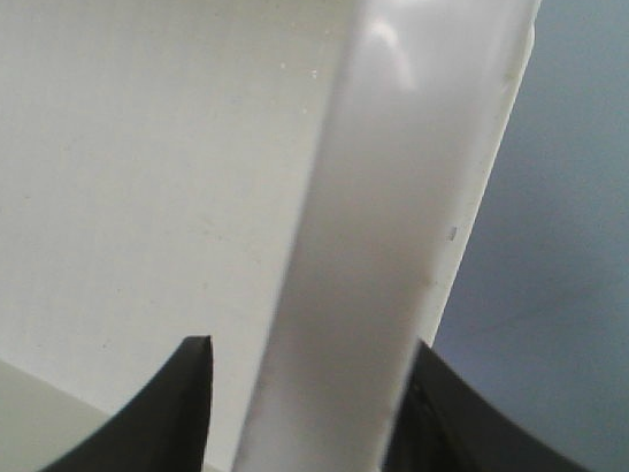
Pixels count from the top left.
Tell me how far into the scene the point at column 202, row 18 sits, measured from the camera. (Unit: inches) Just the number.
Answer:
11.1
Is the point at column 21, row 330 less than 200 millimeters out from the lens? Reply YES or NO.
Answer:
NO
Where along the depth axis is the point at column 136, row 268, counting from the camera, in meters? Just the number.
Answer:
0.311
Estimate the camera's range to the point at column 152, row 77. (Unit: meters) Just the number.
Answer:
0.294
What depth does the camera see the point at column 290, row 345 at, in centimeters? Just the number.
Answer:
6.4
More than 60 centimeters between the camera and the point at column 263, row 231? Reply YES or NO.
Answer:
NO
